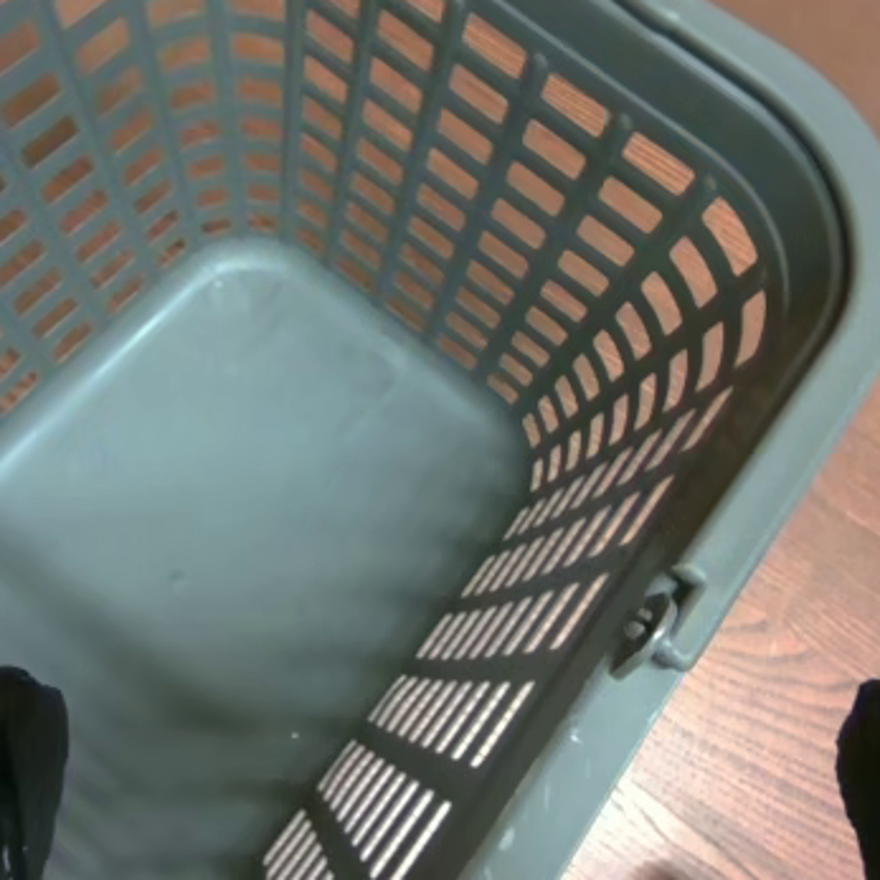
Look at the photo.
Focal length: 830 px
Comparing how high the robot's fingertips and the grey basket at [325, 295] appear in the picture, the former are lower.
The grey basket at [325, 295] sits 16.0 inches from the gripper's fingertips.
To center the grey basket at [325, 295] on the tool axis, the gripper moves 2.7 inches to the left and 2.8 inches down.
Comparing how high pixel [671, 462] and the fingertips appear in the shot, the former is higher.
